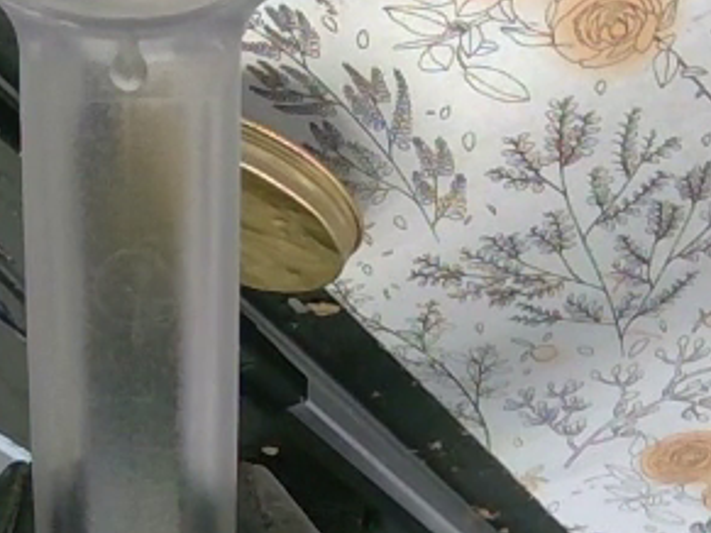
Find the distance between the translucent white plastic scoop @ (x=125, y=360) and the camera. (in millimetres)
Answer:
I'd say 113 millimetres.
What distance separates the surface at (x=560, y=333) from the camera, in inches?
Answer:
It's about 15.2 inches away.
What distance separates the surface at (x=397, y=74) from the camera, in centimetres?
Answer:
29.8 centimetres, roughly.
